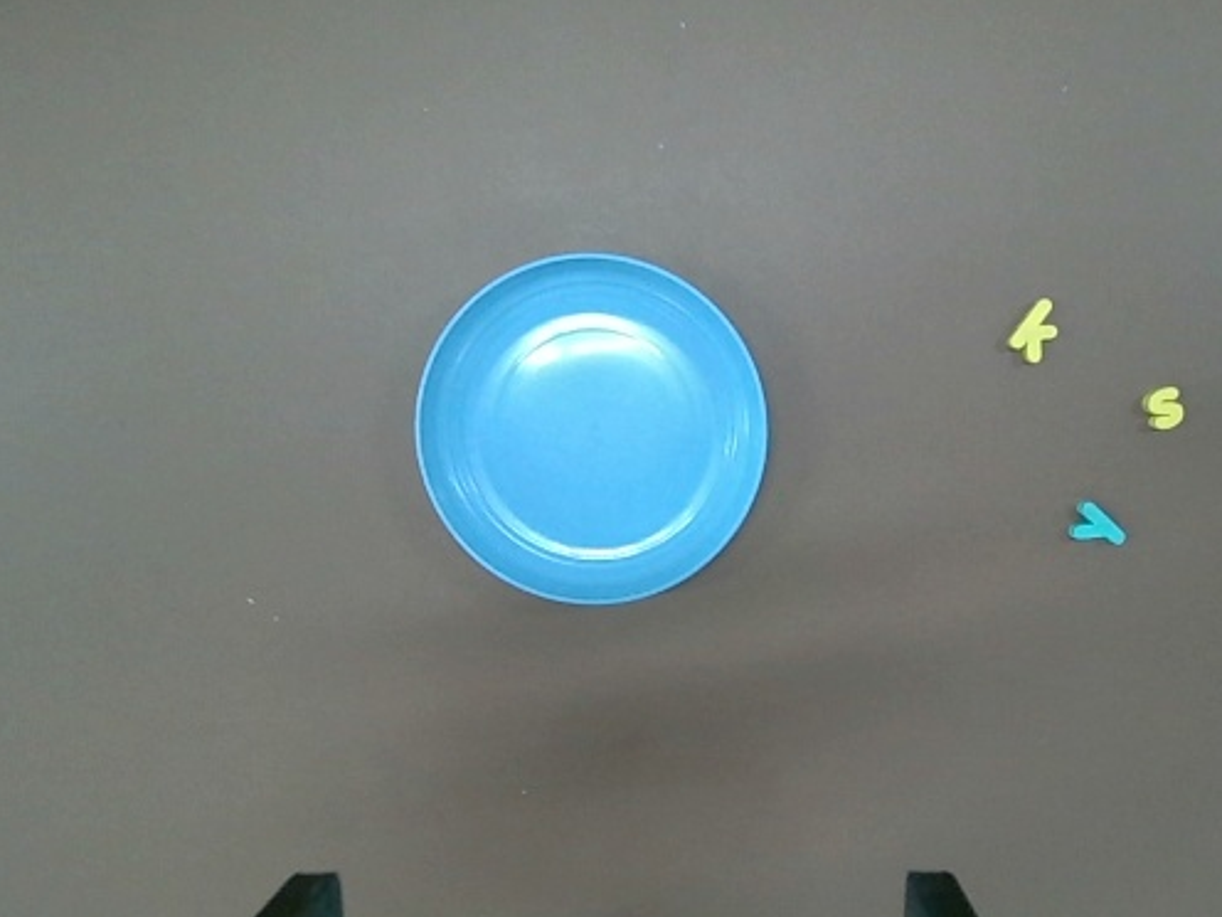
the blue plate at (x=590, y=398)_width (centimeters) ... 20
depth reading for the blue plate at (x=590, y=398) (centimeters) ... 55
